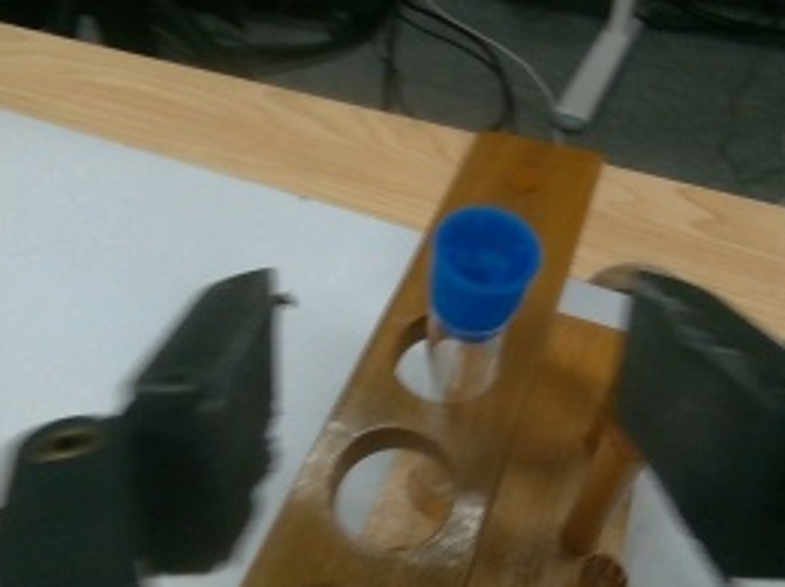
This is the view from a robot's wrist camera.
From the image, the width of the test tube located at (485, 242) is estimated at 1.3 cm.
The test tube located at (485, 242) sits 10.2 cm from the camera.
